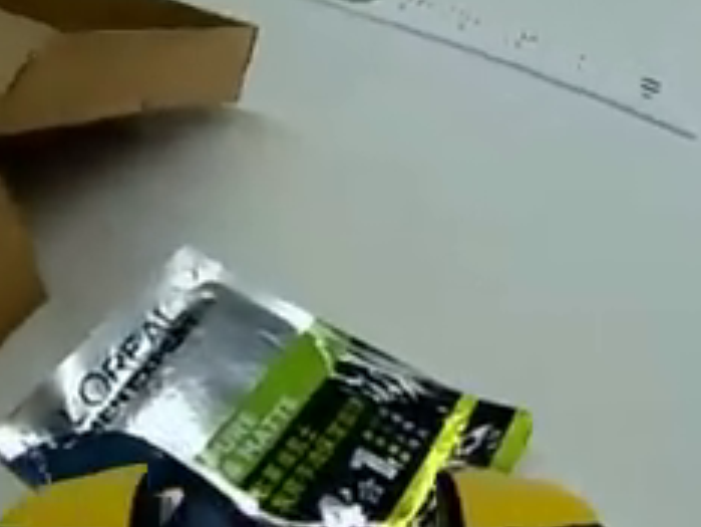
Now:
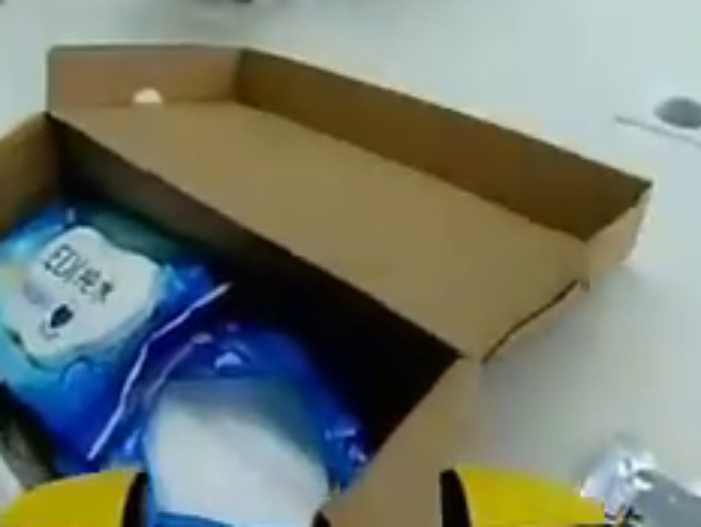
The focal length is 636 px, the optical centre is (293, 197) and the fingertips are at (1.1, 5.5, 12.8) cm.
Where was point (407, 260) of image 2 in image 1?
out of view
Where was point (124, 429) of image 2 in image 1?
out of view
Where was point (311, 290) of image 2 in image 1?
out of view
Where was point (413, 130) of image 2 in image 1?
out of view
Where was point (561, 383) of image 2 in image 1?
[148, 206]
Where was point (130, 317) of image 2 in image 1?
out of view
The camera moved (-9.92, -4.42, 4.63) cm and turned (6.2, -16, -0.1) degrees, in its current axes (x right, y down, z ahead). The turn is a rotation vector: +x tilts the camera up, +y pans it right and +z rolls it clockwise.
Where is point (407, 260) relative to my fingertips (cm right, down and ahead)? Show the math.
In image 1: out of view, so can't triangulate
Estimated depth ≈ 23.0 cm
Right of the camera = (x - centre x) · depth / focal length = (407 - 293) · 23.0 / 636 = 4.1 cm
Down from the camera = (y - centre y) · depth / focal length = (260 - 197) · 23.0 / 636 = 2.3 cm
From the fingertips = (right, down, depth) - fingertips = (4.1, 2.3, 23.0) - (1.1, 5.5, 12.8) = (3.0, -3.2, 10.2) cm
Between the fingers? no
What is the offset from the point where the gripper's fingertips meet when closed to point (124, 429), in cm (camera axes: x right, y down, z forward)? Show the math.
In image 1: out of view, so can't triangulate
Estimated depth ≈ 22.3 cm
Right of the camera ≈ -6.4 cm
Down from the camera ≈ 8.8 cm
From the fingertips = (right, down, depth) - fingertips = (-6.4, 8.8, 22.3) - (1.1, 5.5, 12.8) = (-7.5, 3.3, 9.5) cm
Between the fingers? no
